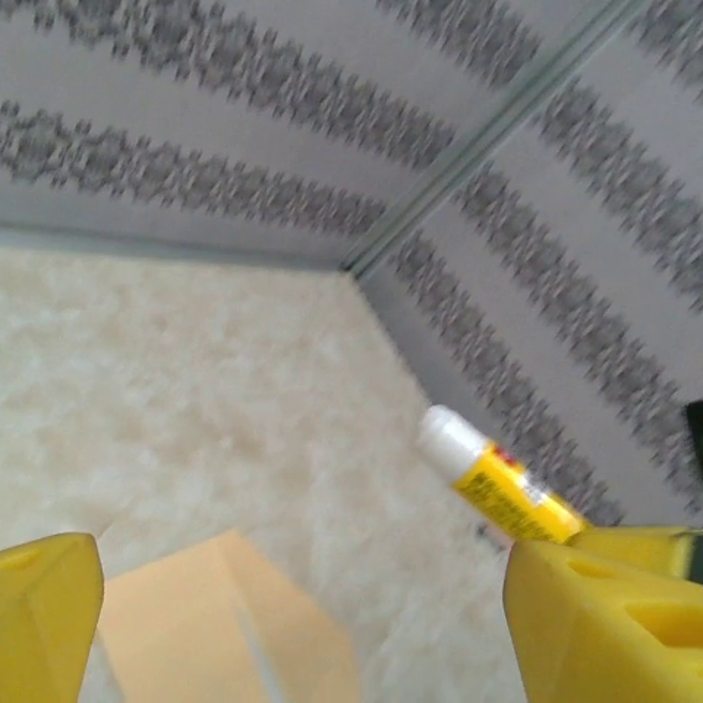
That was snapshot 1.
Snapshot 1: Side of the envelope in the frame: left.
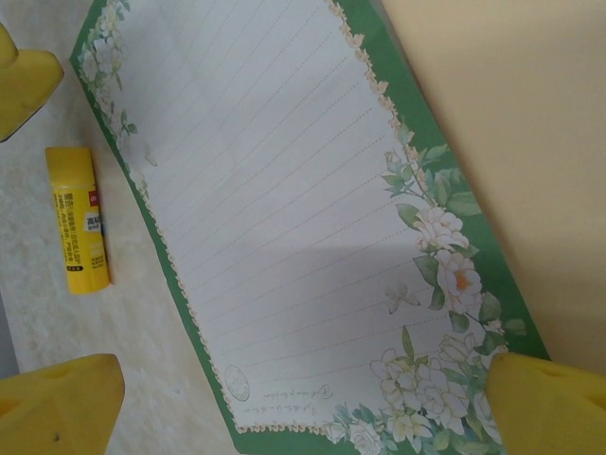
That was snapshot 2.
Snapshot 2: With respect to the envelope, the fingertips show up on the left side of the frame.
